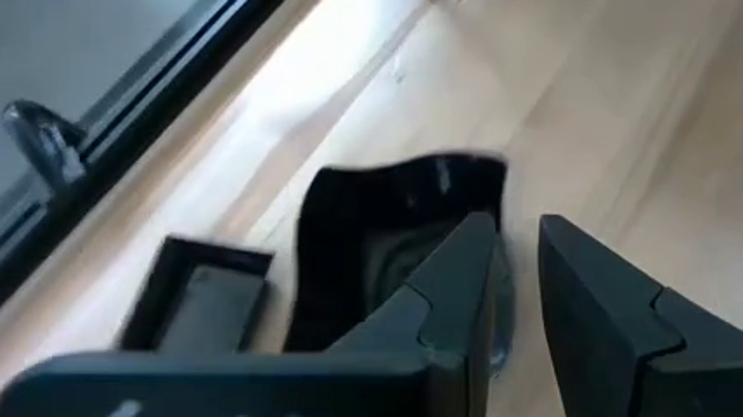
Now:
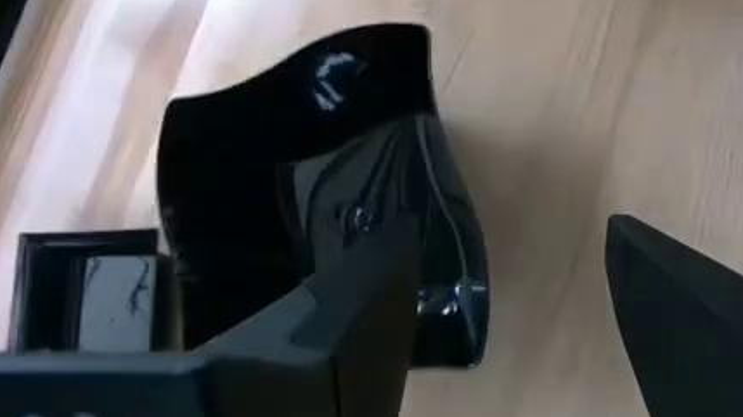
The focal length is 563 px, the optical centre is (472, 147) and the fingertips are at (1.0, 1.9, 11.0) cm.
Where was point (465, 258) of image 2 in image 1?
[499, 332]
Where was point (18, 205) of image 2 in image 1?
[159, 215]
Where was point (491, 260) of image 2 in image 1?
[514, 336]
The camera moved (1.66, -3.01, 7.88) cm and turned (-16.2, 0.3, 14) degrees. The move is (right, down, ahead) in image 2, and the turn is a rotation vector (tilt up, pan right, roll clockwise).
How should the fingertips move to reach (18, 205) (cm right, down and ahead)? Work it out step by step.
In image 1: (159, 215)
Lens distortion: small
Corrected for the turn = (159, 215) rotated by (16.2, -0.3, -14) degrees = (165, 130)
Disparity in x = 165 - 18 = 147 px
Pixels from centre = 165 - 472 = -307 px
Depth = (focal length · move right - pixels from centre · move ahead) / disparity = (563 · 1.66 - (-307) · 7.88) / 147 = (934.58 - (-2419.16)) / 147 = 3353.74 / 147 = 22.8 cm
Right of the camera ≈ -18.6 cm
Down from the camera ≈ 2.4 cm
Offset = (right, down, depth) - fingertips = (-18.6, 2.4, 22.8) - (1.0, 1.9, 11.0) = (-19.6, 0.5, 11.8) cm
Would closing now pinch that exact spot? no
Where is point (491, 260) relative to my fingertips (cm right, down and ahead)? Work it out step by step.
In image 1: (514, 336)
Lens distortion: small
Corrected for the turn = (514, 336) rotated by (16.2, -0.3, -14) degrees = (533, 157)
Disparity in y = 157 - 260 = -103 px
Pixels from centre = 157 - 147 = 10 px
Depth = (focal length · move down - pixels from centre · move ahead) / disparity = (563 · (-3.01) - 10 · 7.88) / (-103) = (-1694.63 - 78.8) / (-103) = -1773.43 / (-103) = 17.2 cm
Right of the camera = (x - centre x) · depth / focal length = (491 - 472) · 17.2 / 563 = 0.6 cm
Down from the camera = (y - centre y) · depth / focal length = (260 - 147) · 17.2 / 563 = 3.5 cm
Offset = (right, down, depth) - fingertips = (0.6, 3.5, 17.2) - (1.0, 1.9, 11.0) = (-0.4, 1.6, 6.2) cm
Would closing now pinch that exact spot? no
